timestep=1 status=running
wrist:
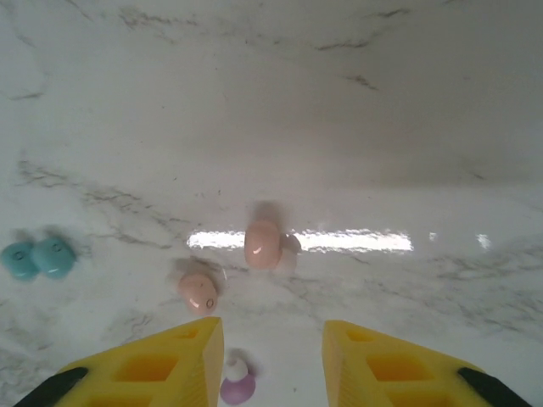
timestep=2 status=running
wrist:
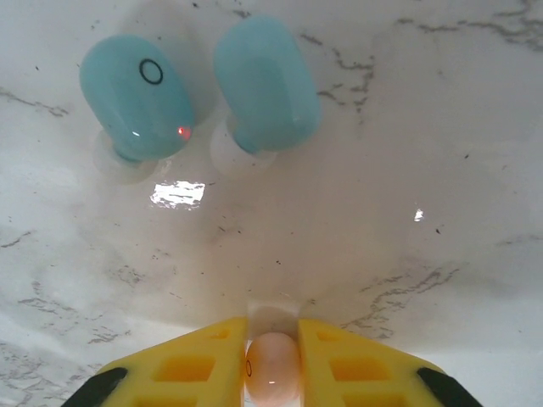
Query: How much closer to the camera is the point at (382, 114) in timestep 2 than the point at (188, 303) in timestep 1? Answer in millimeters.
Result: 94 mm.
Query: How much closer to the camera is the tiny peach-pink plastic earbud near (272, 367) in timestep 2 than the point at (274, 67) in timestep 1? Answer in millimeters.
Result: 34 mm.
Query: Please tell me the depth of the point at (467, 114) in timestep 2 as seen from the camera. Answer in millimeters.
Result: Roughly 61 mm.
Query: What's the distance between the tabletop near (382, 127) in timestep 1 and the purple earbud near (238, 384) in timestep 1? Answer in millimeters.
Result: Roughly 147 mm.
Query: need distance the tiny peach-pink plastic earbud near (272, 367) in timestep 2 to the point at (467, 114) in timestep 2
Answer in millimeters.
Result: Roughly 71 mm.
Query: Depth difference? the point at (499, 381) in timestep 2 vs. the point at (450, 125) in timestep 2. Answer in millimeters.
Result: Roughly 31 mm.
